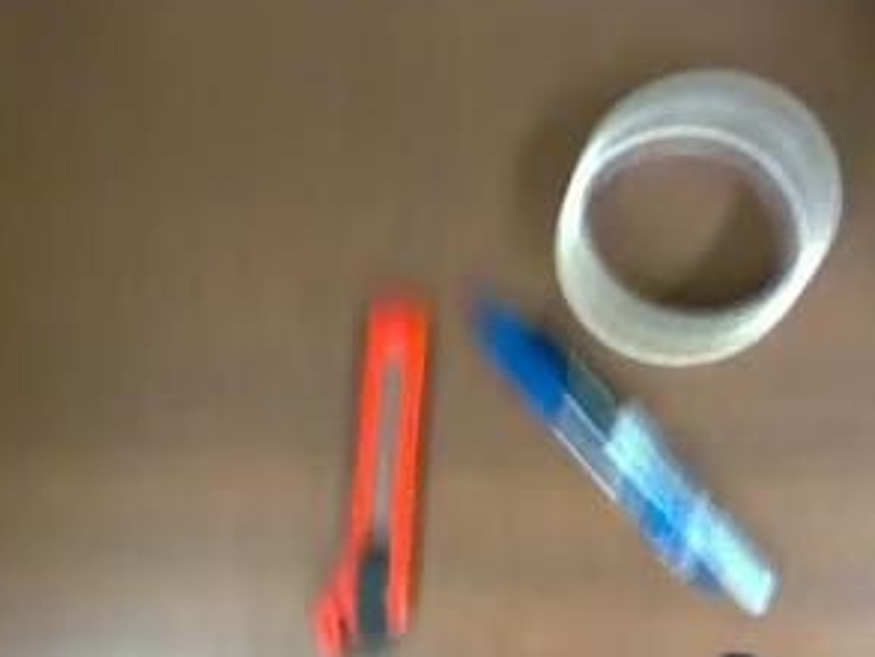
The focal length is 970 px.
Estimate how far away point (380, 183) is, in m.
0.42
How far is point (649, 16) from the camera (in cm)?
38.7
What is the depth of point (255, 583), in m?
0.43
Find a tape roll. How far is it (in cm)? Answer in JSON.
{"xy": [727, 117], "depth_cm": 37.9}
